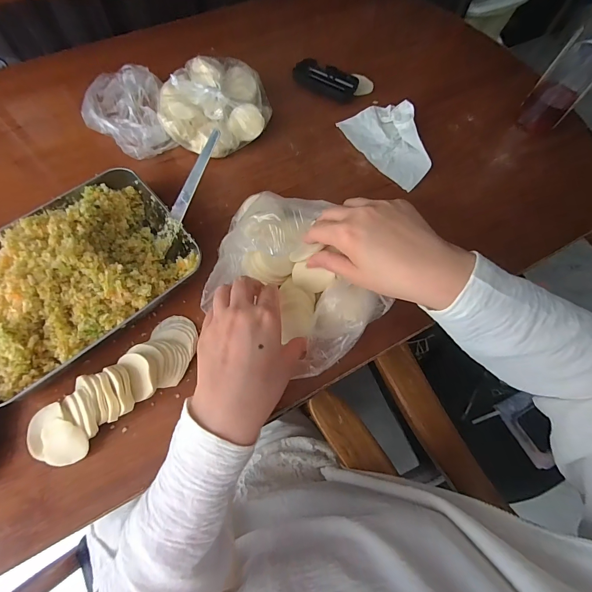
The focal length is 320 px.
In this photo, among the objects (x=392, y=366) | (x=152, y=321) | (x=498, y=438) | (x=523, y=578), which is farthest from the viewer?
(x=498, y=438)

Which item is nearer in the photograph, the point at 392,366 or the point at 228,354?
the point at 228,354

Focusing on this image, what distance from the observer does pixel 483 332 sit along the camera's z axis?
0.279m

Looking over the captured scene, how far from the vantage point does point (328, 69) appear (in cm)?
53.6

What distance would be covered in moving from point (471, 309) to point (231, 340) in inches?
7.44

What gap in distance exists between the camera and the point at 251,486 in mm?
490

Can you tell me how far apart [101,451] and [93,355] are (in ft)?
0.322

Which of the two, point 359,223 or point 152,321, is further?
point 152,321

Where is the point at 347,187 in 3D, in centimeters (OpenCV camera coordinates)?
(7.5, -16.2, 46.8)

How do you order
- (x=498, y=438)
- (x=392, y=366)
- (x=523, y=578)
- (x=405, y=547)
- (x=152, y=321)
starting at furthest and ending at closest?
(x=498, y=438) > (x=392, y=366) > (x=152, y=321) > (x=405, y=547) > (x=523, y=578)

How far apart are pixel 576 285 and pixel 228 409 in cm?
183.0

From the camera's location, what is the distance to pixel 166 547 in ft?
0.762

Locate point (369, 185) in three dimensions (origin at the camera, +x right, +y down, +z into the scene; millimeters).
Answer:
(106, -163, 466)

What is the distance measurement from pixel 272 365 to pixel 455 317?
5.99 inches

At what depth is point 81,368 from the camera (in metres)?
0.345

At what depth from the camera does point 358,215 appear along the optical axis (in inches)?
10.70

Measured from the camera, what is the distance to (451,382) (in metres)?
0.725

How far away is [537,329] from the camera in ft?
0.890

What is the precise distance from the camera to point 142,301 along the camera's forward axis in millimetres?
341

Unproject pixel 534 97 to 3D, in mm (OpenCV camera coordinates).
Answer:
(373, -315, 508)

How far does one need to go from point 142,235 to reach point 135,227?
0.025 m

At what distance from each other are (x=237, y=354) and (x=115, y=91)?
500 millimetres

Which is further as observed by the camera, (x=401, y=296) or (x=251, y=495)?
(x=251, y=495)
